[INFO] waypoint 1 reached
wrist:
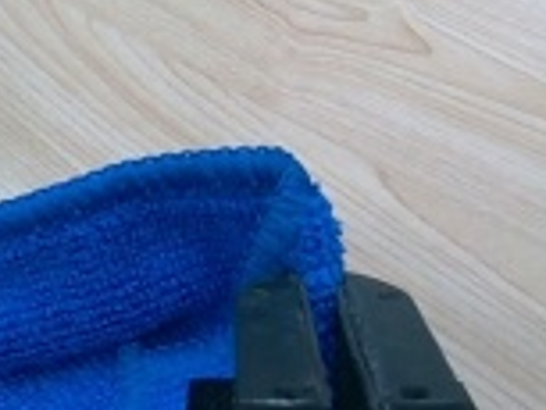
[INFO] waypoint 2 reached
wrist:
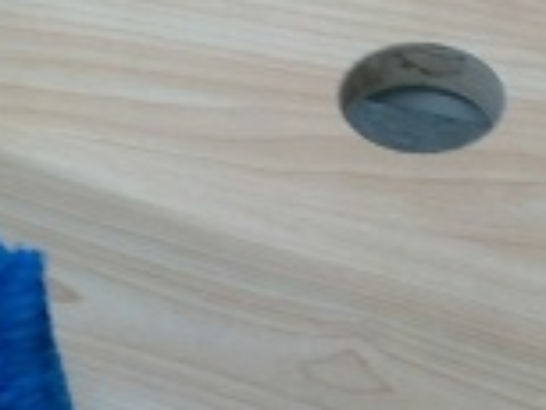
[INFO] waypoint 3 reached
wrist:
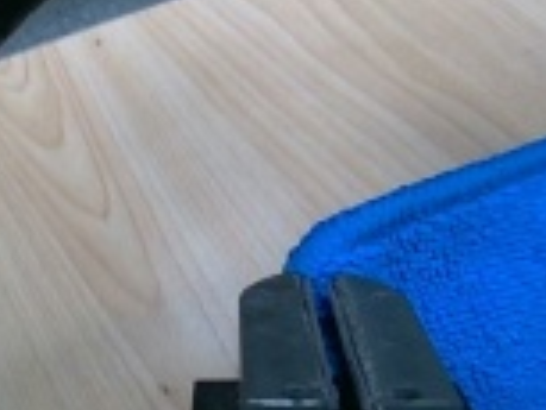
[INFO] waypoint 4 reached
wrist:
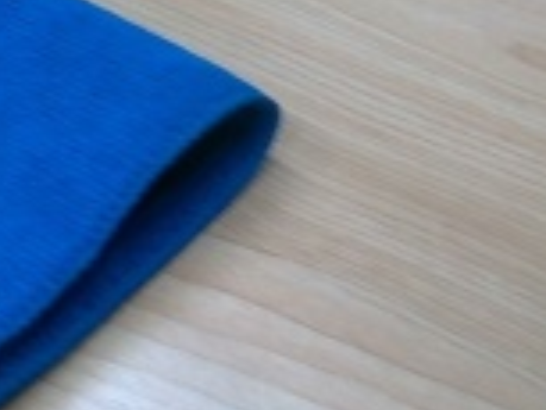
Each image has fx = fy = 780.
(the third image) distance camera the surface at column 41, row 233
Around 239 mm.
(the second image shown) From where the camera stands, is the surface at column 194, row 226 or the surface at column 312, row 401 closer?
The closer one is the surface at column 312, row 401.
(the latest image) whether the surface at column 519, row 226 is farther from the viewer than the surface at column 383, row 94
No.
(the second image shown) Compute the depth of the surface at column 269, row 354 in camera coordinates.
It's 187 mm away.
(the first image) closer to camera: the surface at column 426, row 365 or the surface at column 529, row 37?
The nearer one is the surface at column 426, row 365.
